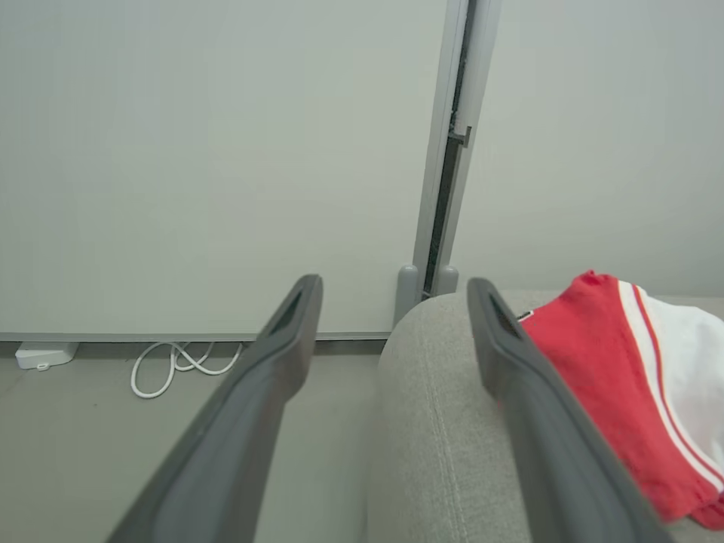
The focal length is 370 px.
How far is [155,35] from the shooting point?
1.651 ft

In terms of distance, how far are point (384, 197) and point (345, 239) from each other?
10.3 centimetres

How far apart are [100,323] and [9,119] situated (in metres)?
0.364

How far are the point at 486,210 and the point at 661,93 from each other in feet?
1.127

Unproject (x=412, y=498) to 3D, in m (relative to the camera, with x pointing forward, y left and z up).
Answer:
(0.257, -0.036, -0.161)

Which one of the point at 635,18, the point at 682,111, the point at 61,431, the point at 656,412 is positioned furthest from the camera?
the point at 61,431

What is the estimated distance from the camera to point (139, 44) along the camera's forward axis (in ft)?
1.667

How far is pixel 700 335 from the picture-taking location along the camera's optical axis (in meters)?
0.202

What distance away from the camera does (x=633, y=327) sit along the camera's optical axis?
0.212 metres

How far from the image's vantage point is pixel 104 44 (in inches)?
19.92

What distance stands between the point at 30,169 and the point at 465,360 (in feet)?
2.254

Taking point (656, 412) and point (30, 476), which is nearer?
point (656, 412)

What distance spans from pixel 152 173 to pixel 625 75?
2.499ft

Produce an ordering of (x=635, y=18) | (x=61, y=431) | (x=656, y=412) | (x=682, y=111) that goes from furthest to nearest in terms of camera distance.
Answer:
(x=61, y=431) > (x=682, y=111) > (x=635, y=18) > (x=656, y=412)

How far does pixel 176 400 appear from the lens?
70.6 cm

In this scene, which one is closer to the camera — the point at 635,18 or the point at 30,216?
the point at 635,18

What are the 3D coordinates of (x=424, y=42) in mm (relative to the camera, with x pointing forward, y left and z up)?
(519, -90, 332)

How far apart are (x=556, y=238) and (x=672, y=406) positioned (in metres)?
0.559

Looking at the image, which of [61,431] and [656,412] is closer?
[656,412]

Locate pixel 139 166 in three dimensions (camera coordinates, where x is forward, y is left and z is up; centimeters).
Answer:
(58.8, 34.0, 16.1)

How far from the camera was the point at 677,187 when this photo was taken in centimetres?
63.2

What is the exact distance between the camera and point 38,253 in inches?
25.55

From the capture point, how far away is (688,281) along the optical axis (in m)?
0.747
